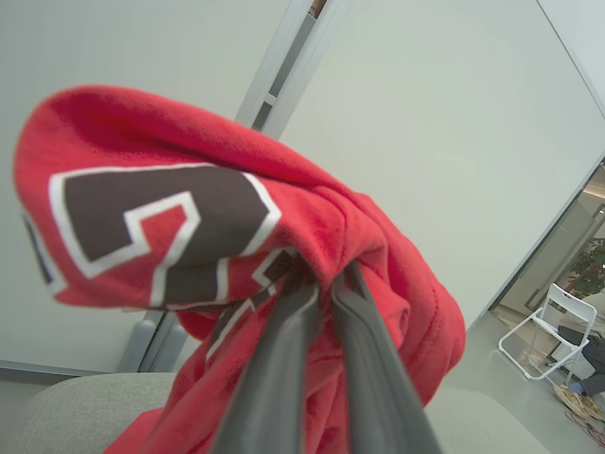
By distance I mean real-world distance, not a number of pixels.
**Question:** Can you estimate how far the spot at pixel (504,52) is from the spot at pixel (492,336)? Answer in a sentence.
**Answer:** Between the spot at pixel (492,336) and the spot at pixel (504,52), the distance is 327.0cm.

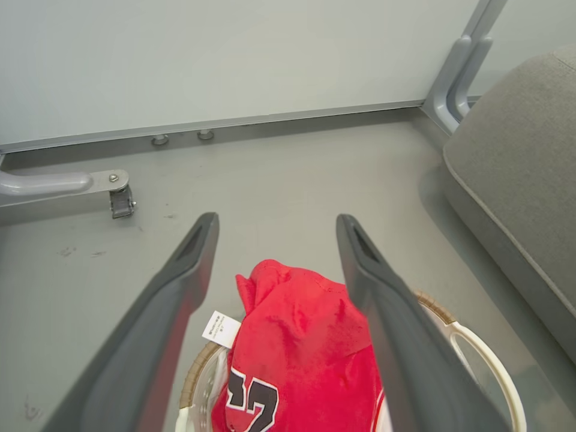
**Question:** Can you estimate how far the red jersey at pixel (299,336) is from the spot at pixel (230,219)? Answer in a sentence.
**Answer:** Between the spot at pixel (230,219) and the red jersey at pixel (299,336), the distance is 30.6cm.

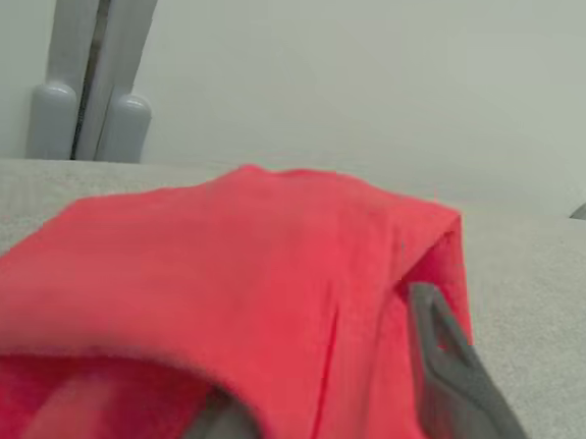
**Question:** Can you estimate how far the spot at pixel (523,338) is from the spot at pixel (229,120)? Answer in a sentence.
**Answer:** Between the spot at pixel (229,120) and the spot at pixel (523,338), the distance is 42.9cm.

